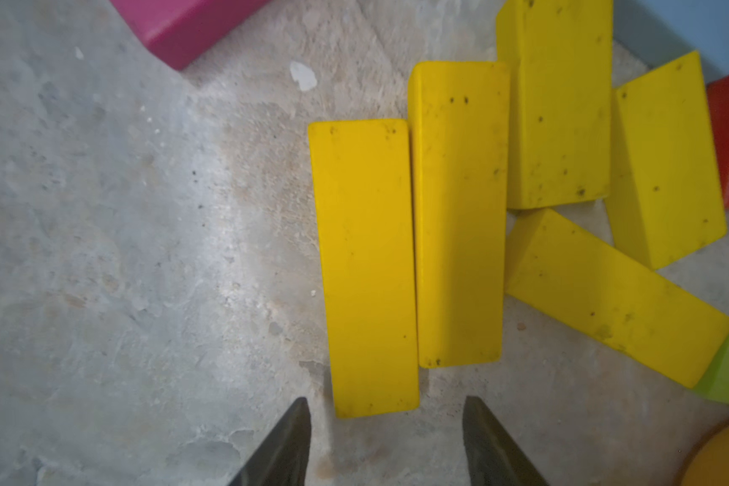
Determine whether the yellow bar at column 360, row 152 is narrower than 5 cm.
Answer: Yes.
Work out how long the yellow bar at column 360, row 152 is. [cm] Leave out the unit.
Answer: 8.9
